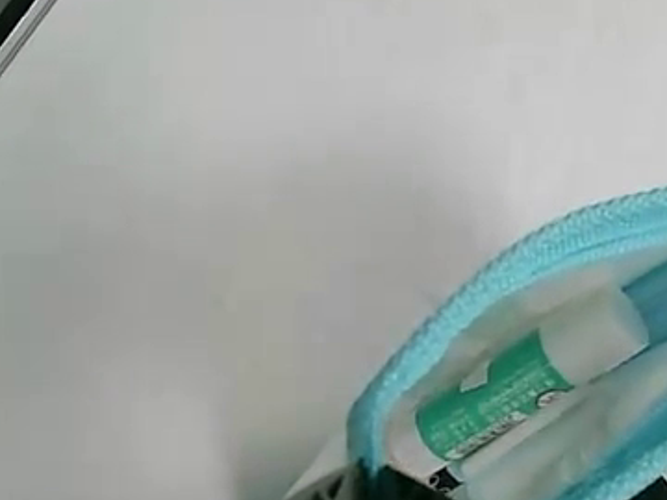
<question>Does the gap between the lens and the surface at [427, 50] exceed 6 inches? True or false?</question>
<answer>True</answer>
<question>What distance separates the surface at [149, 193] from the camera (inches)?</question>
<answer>13.5</answer>
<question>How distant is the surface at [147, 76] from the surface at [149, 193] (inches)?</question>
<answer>2.0</answer>
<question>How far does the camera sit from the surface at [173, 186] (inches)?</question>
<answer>13.4</answer>
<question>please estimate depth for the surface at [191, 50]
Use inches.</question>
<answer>14.0</answer>
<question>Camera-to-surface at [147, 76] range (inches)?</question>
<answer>14.0</answer>
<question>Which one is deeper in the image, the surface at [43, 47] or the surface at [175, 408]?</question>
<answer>surface at [43, 47]</answer>
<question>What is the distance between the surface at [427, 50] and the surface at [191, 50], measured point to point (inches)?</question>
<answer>3.8</answer>
